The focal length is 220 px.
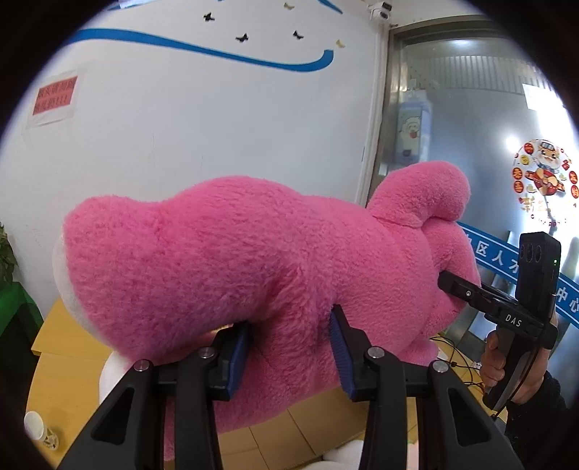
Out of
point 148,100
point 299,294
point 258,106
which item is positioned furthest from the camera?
point 258,106

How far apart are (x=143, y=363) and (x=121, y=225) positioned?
2.00 inches

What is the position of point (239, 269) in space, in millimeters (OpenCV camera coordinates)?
(-17, 7, 79)

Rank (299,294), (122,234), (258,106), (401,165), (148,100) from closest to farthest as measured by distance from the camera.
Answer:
1. (122,234)
2. (299,294)
3. (148,100)
4. (258,106)
5. (401,165)

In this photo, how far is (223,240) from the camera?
77 mm

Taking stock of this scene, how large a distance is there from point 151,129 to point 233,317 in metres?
0.734

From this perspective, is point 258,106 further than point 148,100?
Yes

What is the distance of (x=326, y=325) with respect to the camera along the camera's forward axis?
105mm

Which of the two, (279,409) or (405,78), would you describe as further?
(405,78)

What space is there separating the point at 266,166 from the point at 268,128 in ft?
0.481

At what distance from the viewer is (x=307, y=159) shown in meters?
0.836

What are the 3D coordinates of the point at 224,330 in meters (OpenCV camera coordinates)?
(-0.027, 0.035, 0.089)

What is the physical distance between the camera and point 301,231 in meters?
0.099

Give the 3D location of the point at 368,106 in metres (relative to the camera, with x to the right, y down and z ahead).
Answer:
(0.375, -0.663, 0.834)

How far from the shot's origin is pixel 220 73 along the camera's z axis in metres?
0.552

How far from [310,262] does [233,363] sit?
53 mm

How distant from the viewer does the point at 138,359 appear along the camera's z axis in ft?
0.216

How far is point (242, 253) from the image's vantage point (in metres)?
0.080

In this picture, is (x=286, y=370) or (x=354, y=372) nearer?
(x=354, y=372)

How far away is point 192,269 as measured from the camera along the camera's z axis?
0.234 feet

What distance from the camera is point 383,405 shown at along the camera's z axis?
46mm

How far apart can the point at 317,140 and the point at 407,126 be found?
42.2cm

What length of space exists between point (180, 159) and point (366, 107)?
2.714 feet
